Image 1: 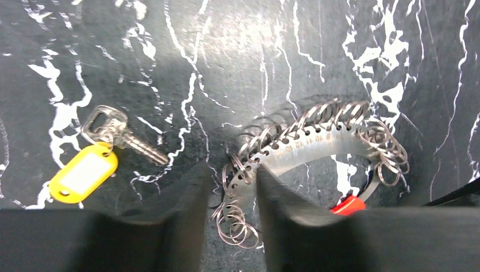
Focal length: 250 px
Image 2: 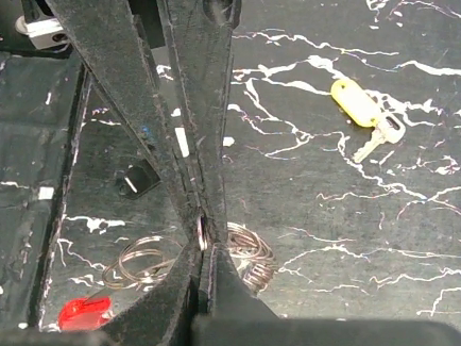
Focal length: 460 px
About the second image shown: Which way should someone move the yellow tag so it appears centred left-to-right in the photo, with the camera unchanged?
left
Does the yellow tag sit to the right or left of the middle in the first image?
left
